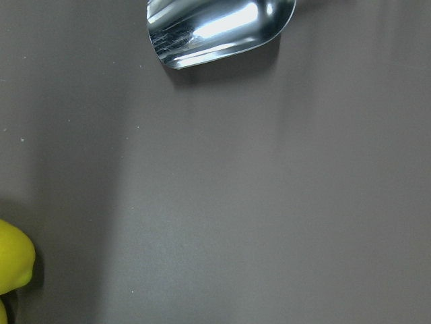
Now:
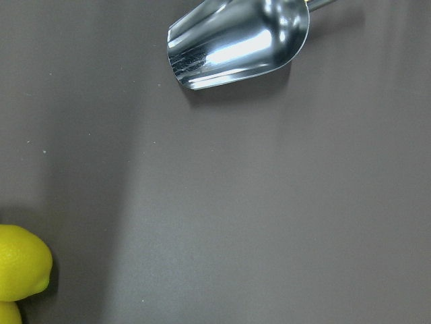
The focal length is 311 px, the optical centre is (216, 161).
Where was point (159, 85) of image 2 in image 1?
[141, 66]
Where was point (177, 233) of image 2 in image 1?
[166, 222]
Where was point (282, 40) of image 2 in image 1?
[269, 13]
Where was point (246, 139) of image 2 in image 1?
[235, 120]
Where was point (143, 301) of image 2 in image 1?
[133, 292]
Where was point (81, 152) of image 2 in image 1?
[61, 139]
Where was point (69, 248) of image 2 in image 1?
[53, 240]
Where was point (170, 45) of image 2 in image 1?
[150, 22]
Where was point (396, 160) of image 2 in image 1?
[393, 139]
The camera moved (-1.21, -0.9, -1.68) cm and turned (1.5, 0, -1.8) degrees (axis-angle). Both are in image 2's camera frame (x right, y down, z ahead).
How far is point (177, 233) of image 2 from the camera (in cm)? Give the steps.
Same point in image 1: (166, 222)
Lens distortion: small
Corrected for the turn = (166, 222) rotated by (-1.5, 0, 1.8) degrees = (164, 229)
Disparity in x = 164 - 177 = -13 px
Pixels from centre = 164 - 216 = -52 px
Depth = (focal length × move right - pixels from centre × move ahead) / disparity = (311 × (-1.21) - (-52) × (-1.68)) / (-13) = (-376.31 - 87.36) / (-13) = -463.67 / (-13) = 35.7 cm
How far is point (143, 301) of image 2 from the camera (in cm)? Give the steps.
Same point in image 1: (133, 292)
Lens distortion: small
Corrected for the turn = (133, 292) rotated by (-1.5, 0, 1.8) degrees = (128, 299)
Disparity in x = 128 - 143 = -15 px
Pixels from centre = 128 - 216 = -88 px
Depth = (focal length × move right - pixels from centre × move ahead) / disparity = (311 × (-1.21) - (-88) × (-1.68)) / (-15) = (-376.31 - 147.84) / (-15) = -524.15 / (-15) = 34.9 cm
